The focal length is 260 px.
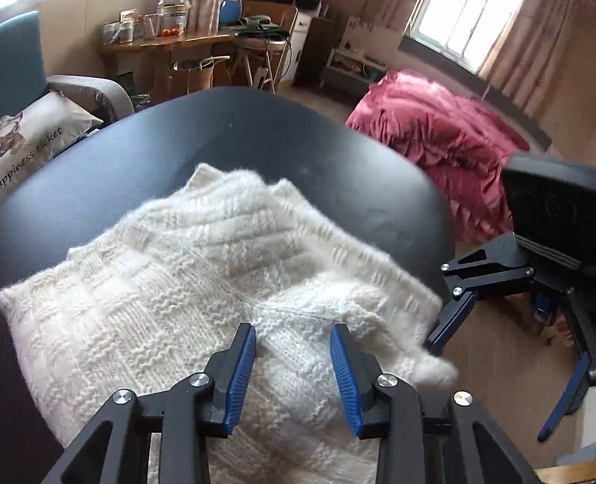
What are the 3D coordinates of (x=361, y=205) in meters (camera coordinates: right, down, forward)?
(0.078, -0.046, 0.314)

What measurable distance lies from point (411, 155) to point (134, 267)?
81.4 centimetres

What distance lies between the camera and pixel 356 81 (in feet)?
6.891

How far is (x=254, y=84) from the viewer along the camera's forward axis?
1504 mm

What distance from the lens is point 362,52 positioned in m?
2.014

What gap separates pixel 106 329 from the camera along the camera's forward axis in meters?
0.111

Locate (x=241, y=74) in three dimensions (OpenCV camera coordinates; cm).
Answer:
(-35.9, -109.9, 142.3)

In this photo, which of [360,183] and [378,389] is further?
[360,183]

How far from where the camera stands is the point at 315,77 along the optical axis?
222.1 centimetres

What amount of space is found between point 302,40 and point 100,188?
223.7 centimetres

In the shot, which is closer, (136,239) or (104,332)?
(104,332)

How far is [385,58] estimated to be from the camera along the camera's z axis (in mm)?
1992

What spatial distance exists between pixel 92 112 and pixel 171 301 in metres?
0.832

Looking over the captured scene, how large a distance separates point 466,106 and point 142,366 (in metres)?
2.318

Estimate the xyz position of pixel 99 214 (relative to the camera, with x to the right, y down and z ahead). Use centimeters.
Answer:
(-20.5, -3.2, 21.3)

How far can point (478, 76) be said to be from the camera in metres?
1.765

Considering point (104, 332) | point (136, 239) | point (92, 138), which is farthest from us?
point (92, 138)

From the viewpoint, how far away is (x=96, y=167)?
25.2 centimetres

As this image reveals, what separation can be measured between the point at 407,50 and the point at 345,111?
103.6cm

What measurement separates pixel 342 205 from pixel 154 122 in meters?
0.317

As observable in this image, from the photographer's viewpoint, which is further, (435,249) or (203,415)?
(435,249)

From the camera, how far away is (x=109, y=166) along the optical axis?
257 mm

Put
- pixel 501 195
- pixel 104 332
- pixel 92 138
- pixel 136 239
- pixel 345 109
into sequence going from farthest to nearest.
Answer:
pixel 345 109, pixel 501 195, pixel 92 138, pixel 136 239, pixel 104 332
